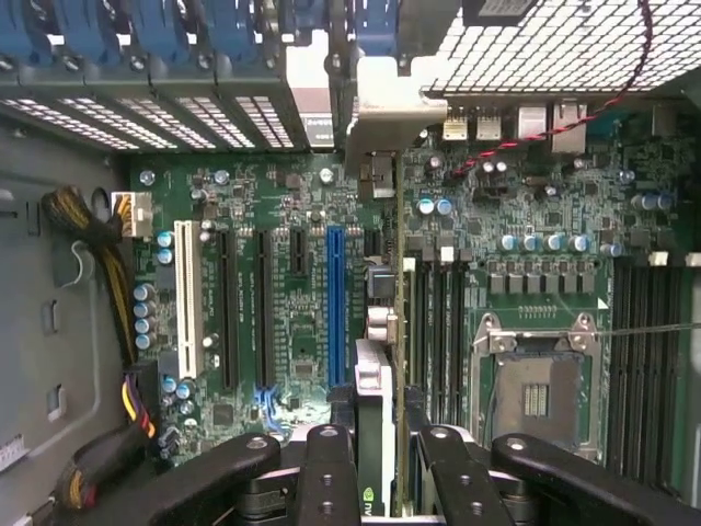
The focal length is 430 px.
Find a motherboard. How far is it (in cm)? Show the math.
Pixel: (266, 267)
Opposite edges: (137, 302), (614, 289)
Size in pixels = √((614 − 137)² + (302 − 289)²) = 477 px
Real size ≈ 27.3 cm
Distance = focal length × real size / size in pixels = 430 × 27.3 / 477 = 24.6 cm
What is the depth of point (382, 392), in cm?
13.1
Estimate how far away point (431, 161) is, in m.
0.231
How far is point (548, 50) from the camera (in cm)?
15.8
